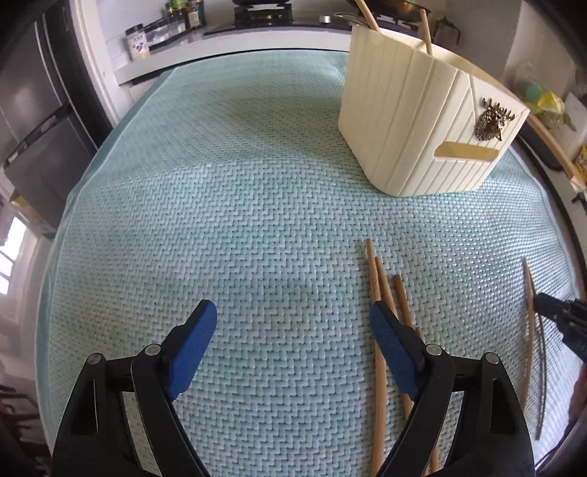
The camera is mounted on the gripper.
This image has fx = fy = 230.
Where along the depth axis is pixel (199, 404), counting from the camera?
about 110mm
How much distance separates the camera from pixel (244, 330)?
about 136mm
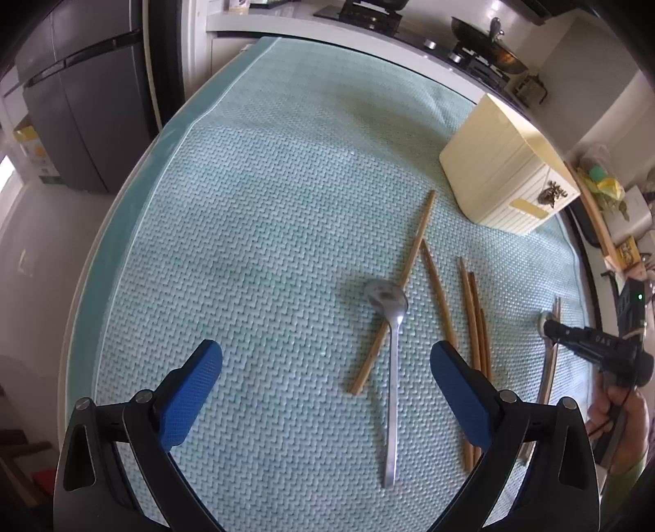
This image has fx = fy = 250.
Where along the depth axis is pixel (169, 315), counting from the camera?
about 157mm
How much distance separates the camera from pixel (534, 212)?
about 241mm
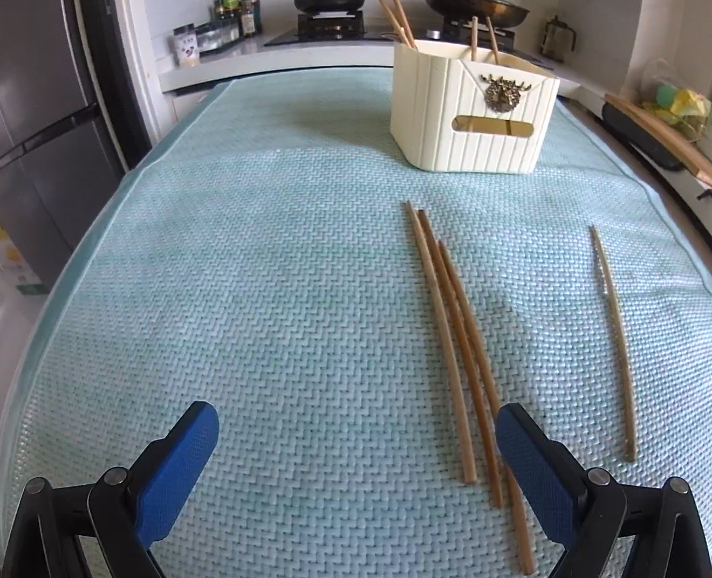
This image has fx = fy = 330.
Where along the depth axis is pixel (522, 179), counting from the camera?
about 345mm
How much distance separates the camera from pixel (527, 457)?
about 80mm
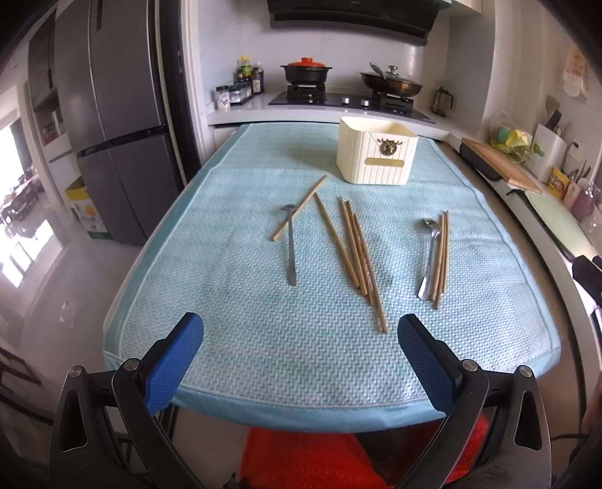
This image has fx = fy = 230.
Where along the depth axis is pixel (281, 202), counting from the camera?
about 452mm
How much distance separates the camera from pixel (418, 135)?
about 795mm
